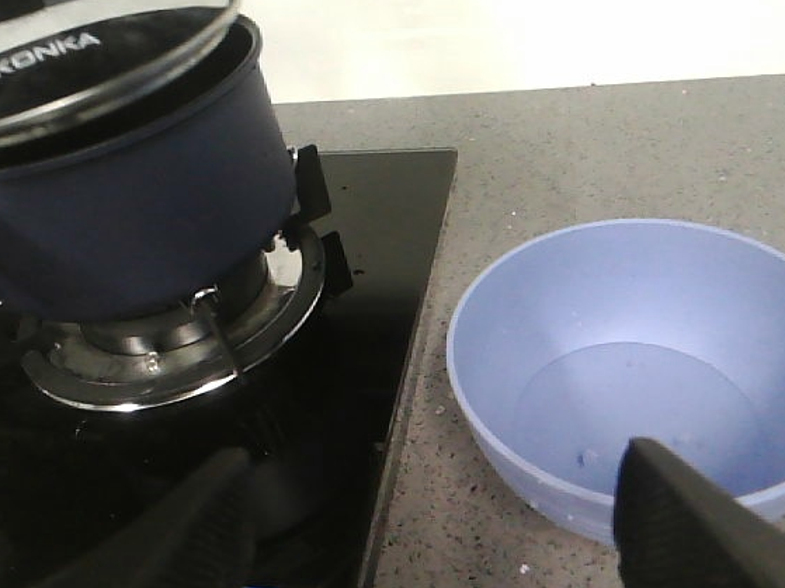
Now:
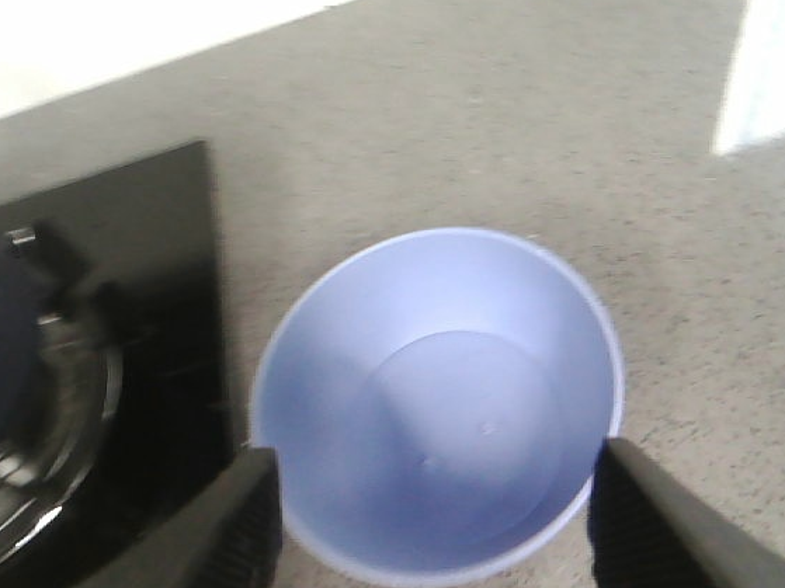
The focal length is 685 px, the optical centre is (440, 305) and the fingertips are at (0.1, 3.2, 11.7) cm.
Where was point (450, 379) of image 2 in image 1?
[640, 387]
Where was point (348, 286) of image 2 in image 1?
[562, 256]
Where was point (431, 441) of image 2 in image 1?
[606, 437]
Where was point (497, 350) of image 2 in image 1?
[701, 373]
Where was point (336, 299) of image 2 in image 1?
[546, 265]
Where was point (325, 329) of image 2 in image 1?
[526, 292]
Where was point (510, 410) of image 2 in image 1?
[706, 433]
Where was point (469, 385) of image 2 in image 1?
[660, 398]
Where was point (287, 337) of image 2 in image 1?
[488, 283]
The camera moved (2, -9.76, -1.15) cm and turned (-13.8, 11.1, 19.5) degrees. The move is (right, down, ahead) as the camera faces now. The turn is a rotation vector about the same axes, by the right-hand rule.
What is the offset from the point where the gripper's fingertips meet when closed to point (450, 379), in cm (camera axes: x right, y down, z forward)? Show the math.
Same point in image 1: (640, 387)
Lens distortion: small
Corrected for the turn = (640, 387) rotated by (13.8, -11.1, -19.5) degrees = (493, 176)
Disparity in y = 176 − 379 = -203 px
Pixels from centre = 176 − 305 = -129 px
Depth = (focal length × move down − pixels from centre × move ahead) / disparity = (685 × (-9.76) − (-129) × (-1.15)) / (-203) = (-6685.6 − 148.35) / (-203) = -6833.95 / (-203) = 33.7 cm
Right of the camera = (x − centre x) × depth / focal length = (450 − 440) × 33.7 / 685 = 0.5 cm
Down from the camera = (y − centre y) × depth / focal length = (379 − 305) × 33.7 / 685 = 3.6 cm
From the fingertips = (right, down, depth) − fingertips = (0.5, 3.6, 33.7) − (0.1, 3.2, 11.7) = (0.4, 0.4, 22.0) cm
Between the fingers? no
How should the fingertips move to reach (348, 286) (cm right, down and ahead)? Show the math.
Same point in image 1: (562, 256)
Lens distortion: small
Corrected for the turn = (562, 256) rotated by (13.8, -11.1, -19.5) degrees = (380, 71)
Disparity in y = 71 − 286 = -215 px
Pixels from centre = 71 − 305 = -234 px
Depth = (focal length × move down − pixels from centre × move ahead) / disparity = (685 × (-9.76) − (-234) × (-1.15)) / (-215) = (-6685.6 − 269.1) / (-215) = -6954.7 / (-215) = 32.3 cm
Right of the camera = (x − centre x) × depth / focal length = (348 − 440) × 32.3 / 685 = -4.3 cm
Down from the camera = (y − centre y) × depth / focal length = (286 − 305) × 32.3 / 685 = -0.9 cm
From the fingertips = (right, down, depth) − fingertips = (-4.3, -0.9, 32.3) − (0.1, 3.2, 11.7) = (-4.4, -4.1, 20.6) cm
Between the fingers? no
